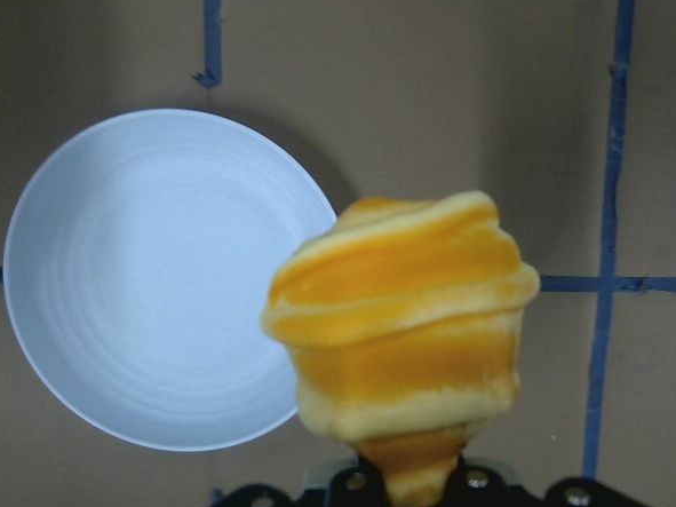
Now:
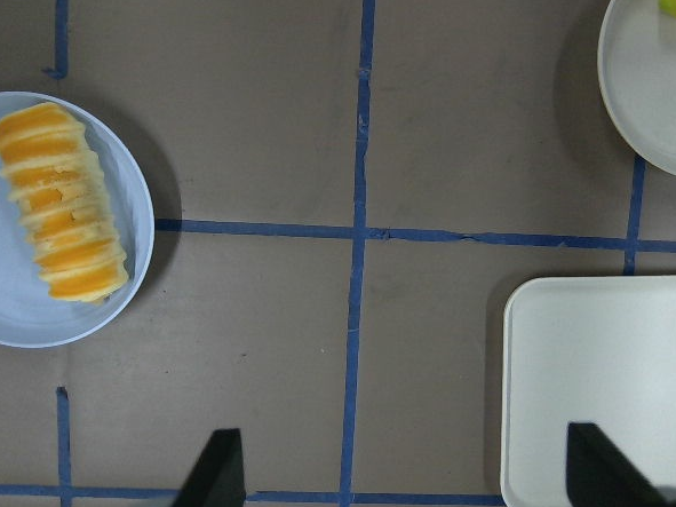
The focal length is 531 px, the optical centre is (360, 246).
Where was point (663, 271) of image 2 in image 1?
out of view
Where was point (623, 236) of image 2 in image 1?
out of view
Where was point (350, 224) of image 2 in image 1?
[594, 273]
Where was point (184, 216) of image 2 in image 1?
hidden
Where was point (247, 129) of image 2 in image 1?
[462, 150]
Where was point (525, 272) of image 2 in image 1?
out of view
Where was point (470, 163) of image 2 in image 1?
out of view
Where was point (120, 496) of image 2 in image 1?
out of view
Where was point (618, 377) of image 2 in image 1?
out of view
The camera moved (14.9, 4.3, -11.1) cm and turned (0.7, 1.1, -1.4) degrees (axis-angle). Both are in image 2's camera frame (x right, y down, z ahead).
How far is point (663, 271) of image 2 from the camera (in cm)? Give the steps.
Same point in image 1: out of view, so can't triangulate
Depth ≈ 46.6 cm
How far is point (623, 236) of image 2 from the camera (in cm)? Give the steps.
Same point in image 1: out of view, so can't triangulate
Depth ≈ 46.0 cm
